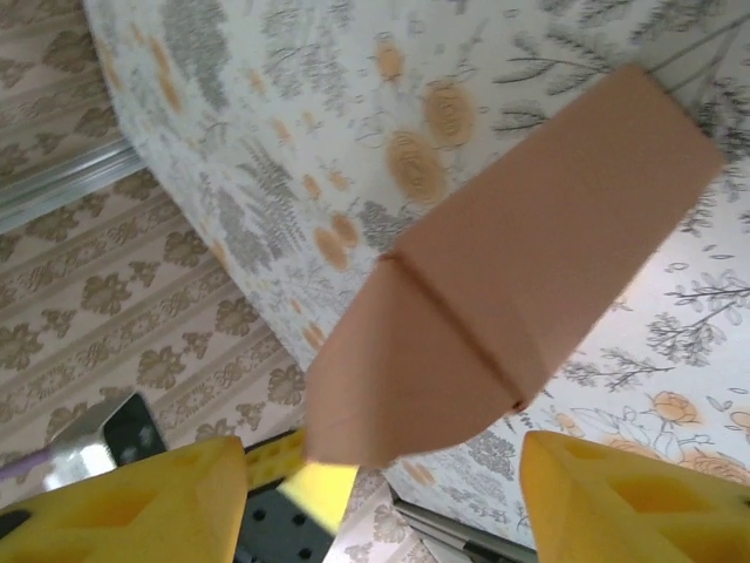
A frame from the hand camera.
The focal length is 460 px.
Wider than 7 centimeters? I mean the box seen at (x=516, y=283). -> no
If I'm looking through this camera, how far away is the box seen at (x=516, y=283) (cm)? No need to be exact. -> 9
